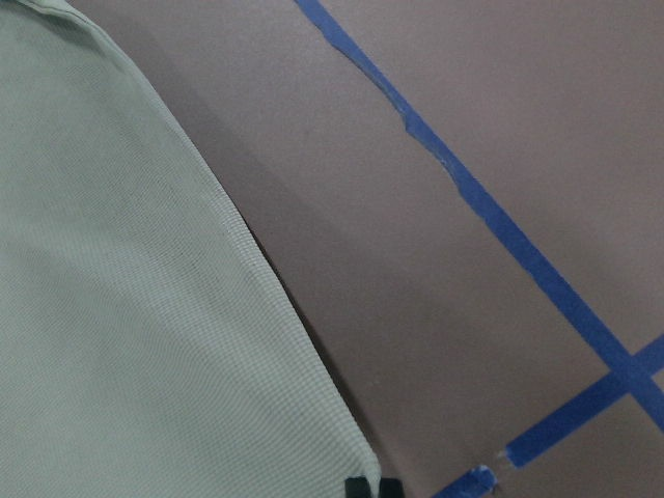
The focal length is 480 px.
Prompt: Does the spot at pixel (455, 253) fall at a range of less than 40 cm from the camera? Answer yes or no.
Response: Yes.

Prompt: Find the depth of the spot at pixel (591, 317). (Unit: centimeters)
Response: 20

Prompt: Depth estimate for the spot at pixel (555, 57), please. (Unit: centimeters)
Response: 22

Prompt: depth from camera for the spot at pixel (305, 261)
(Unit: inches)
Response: 9

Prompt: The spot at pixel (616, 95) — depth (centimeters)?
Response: 21

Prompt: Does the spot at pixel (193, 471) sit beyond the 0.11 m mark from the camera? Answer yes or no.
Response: Yes.

